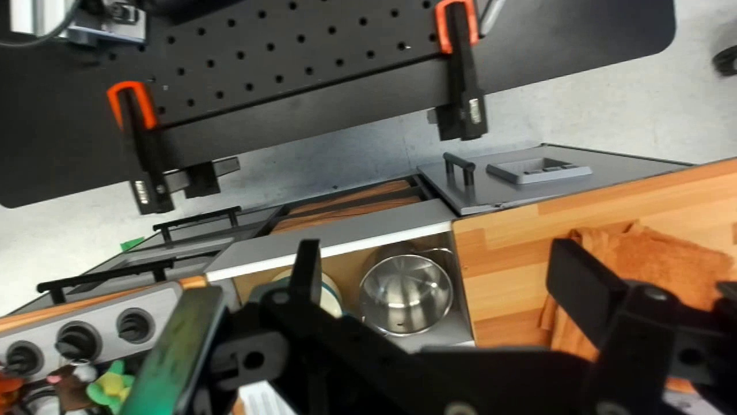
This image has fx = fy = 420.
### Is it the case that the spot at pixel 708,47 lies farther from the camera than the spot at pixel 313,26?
yes

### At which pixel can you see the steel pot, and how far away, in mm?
405,294, 621 mm

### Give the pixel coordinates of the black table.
345,98

